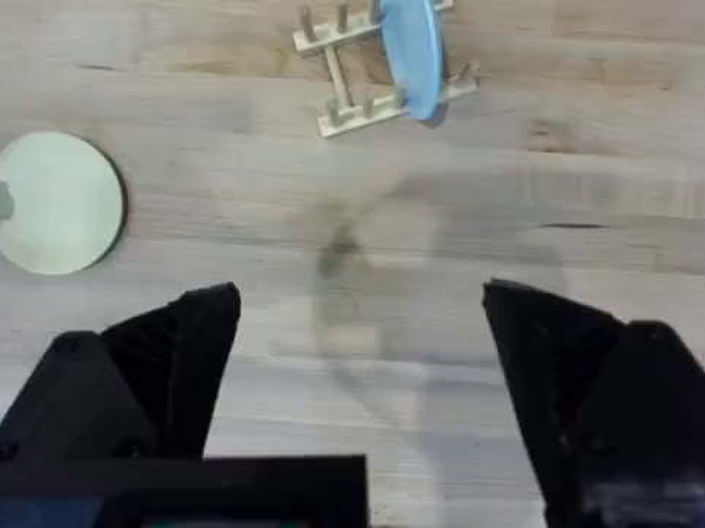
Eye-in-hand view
the point at (58, 304) camera range:
44.9 cm.
camera depth of the point at (395, 55):
40.1 cm.
the point at (701, 206) depth (from camera):
43.2 cm.
Euclidean distance the point at (320, 367) to the point at (395, 55):
25.5 cm.
the point at (268, 121) to the point at (58, 304) straight line:
23.2 cm.
distance camera to the point at (341, 189):
43.7 cm.
